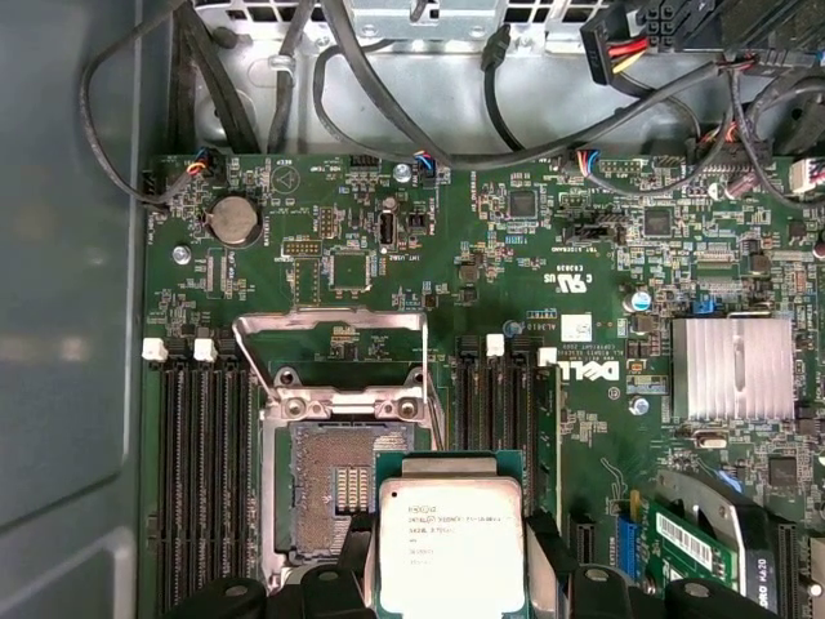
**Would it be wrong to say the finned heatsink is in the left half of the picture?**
yes

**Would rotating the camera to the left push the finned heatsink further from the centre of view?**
yes

